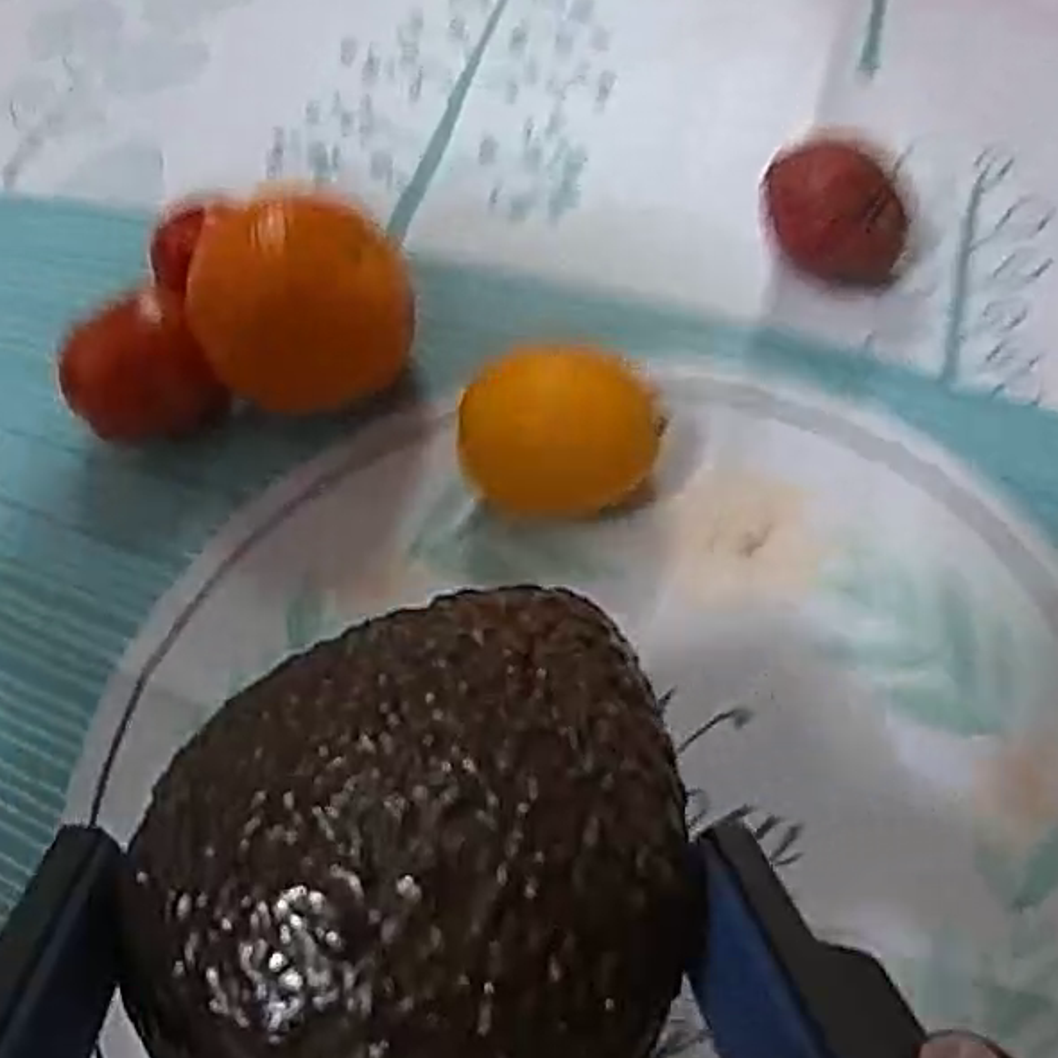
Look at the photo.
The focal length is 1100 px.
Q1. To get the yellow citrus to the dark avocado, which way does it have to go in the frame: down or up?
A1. down

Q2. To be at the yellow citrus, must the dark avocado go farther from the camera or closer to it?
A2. farther

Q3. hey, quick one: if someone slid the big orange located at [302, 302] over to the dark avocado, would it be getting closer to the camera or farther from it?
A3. closer

